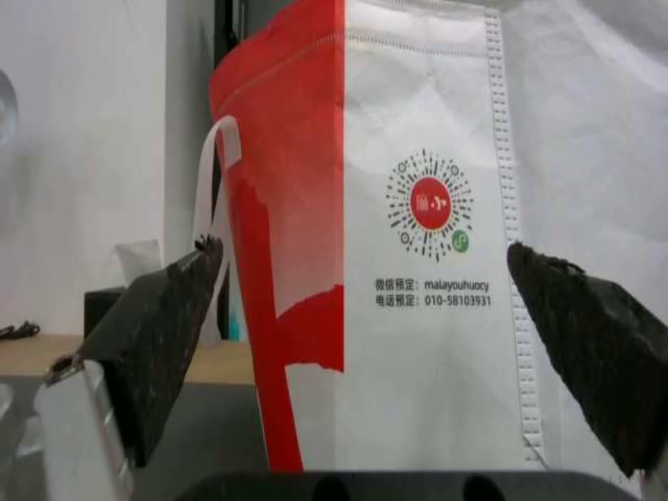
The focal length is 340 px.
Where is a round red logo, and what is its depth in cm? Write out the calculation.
Pixel: (430, 195)
Edge pixels: (410, 203), (450, 203)
Size in pixels = 450 - 410 = 40 px
Actual size ≈ 2.2 cm
Depth = focal length * actual size / size in pixels = 340 * 2.2 / 40 = 18.7 cm
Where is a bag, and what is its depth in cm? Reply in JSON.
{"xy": [360, 112], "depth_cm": 18.8}
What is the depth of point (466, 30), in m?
0.201
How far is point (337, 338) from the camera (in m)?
0.174
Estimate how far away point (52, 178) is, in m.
0.858
